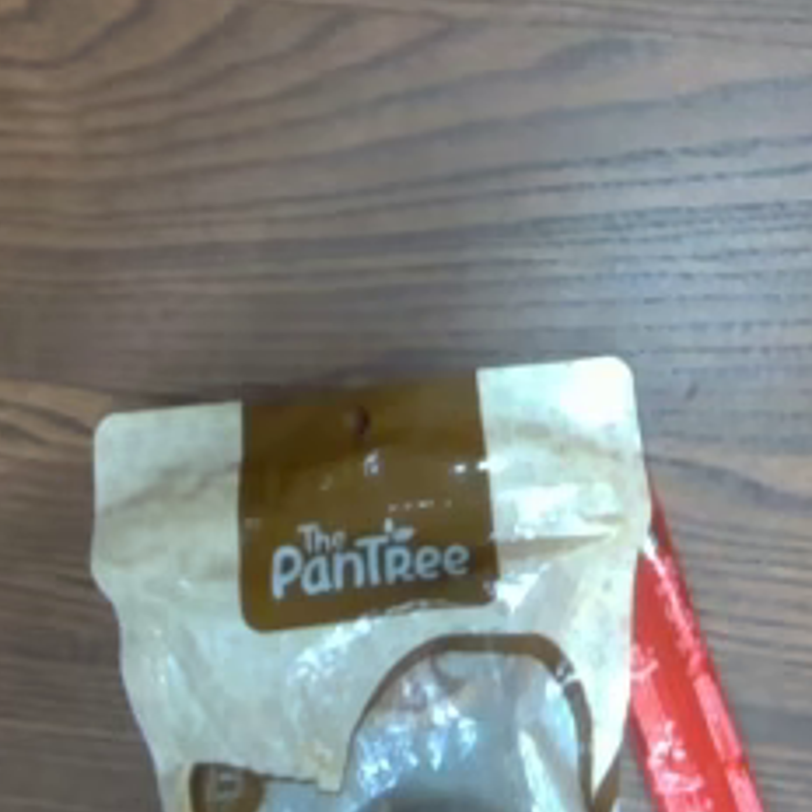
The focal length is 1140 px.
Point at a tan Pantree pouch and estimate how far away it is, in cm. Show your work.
Pixel: (365, 547)
Edge pixels: (120, 621), (628, 621)
Span in the image = 628 - 120 = 508 px
Real span ≈ 14.2 cm
Depth = focal length · real span / span in the image = 1140 · 14.2 / 508 = 31.9 cm
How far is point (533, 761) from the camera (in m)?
0.312
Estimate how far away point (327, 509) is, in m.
0.311
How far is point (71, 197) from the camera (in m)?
0.344
